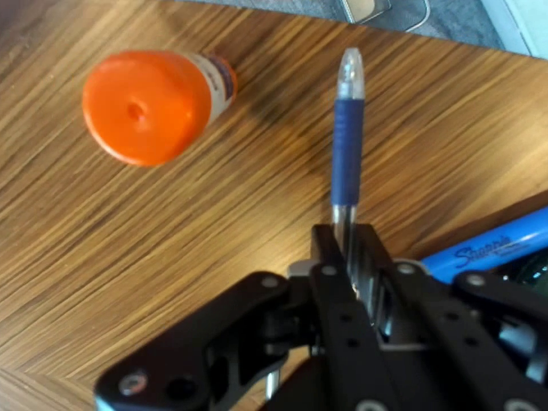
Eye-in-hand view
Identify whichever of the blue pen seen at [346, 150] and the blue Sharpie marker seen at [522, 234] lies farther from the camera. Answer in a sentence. Between the blue pen seen at [346, 150] and the blue Sharpie marker seen at [522, 234], the greater distance from the camera belongs to the blue Sharpie marker.
